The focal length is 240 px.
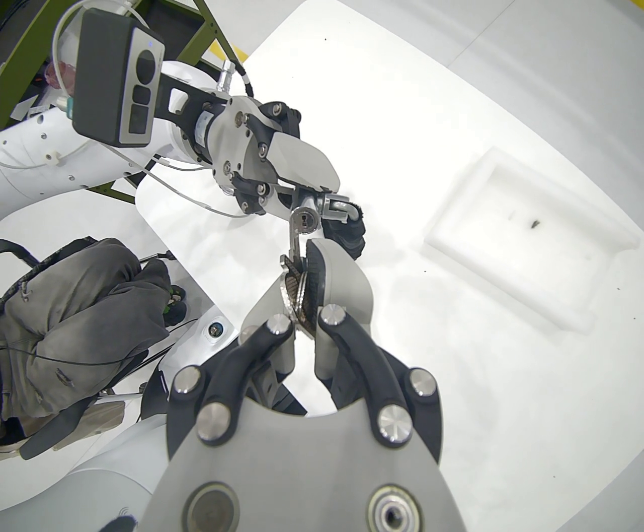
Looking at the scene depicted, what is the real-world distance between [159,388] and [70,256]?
486 mm

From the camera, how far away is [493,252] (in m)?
0.363

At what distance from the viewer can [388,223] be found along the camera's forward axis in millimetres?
404

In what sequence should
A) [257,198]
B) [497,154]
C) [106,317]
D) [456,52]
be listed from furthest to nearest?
[456,52] → [106,317] → [497,154] → [257,198]

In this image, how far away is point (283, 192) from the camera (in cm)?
18.4

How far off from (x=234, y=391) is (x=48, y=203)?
2154 mm

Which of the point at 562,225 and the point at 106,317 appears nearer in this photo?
the point at 562,225

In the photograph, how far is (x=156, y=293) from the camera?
27.97 inches

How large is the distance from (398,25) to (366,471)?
1.542m

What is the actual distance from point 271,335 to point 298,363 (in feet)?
1.235

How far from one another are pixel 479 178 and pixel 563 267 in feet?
0.623

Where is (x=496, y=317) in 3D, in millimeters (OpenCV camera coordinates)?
(293, 95, 362)

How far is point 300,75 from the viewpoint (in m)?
0.452

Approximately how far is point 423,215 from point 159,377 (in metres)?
0.928

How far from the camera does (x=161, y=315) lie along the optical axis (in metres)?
0.695

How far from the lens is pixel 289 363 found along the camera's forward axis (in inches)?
3.49

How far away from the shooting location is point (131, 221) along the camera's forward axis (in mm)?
1295

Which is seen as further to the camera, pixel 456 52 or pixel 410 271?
pixel 456 52

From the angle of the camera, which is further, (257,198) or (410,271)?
(410,271)

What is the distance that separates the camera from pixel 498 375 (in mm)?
355

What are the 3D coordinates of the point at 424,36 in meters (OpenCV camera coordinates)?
(0.518, -1.006, 1.005)

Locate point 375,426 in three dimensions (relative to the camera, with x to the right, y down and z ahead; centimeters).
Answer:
(1.6, 4.1, 5.6)

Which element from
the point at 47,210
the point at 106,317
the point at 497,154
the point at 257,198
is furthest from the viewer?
the point at 47,210
